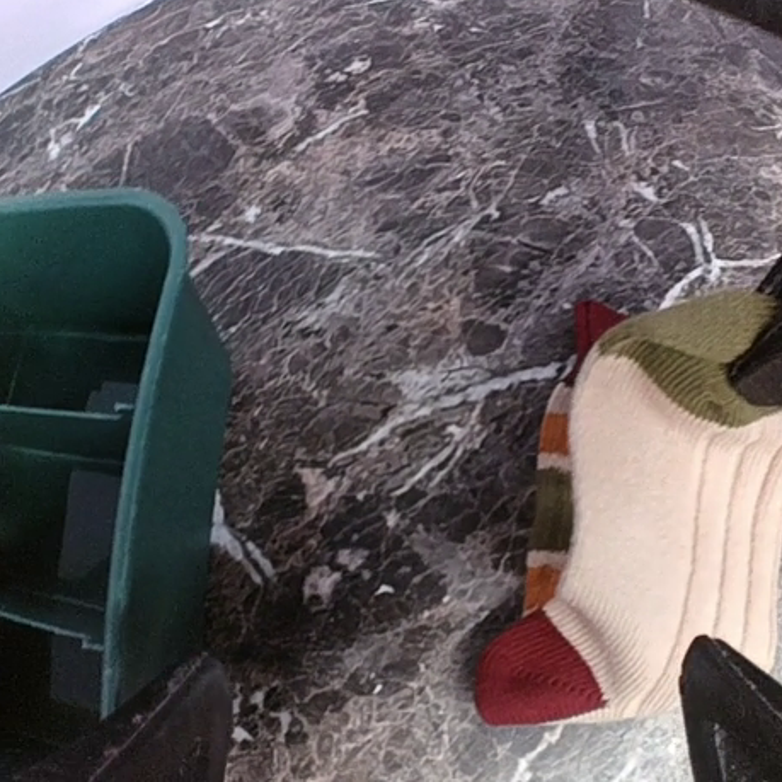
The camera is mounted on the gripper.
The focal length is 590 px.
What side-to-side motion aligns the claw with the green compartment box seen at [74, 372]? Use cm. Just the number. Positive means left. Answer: +15.9
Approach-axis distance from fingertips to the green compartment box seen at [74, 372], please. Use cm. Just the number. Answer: 13.1
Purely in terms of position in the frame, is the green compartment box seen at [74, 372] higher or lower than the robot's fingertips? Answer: higher
